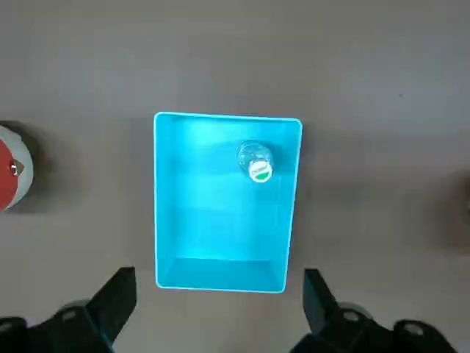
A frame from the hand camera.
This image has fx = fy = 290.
<question>how far from the lid near (260,169) are the gripper tips right now
[A] 10 inches [B] 17 inches [C] 45 inches [D] 27 inches</question>
<answer>A</answer>
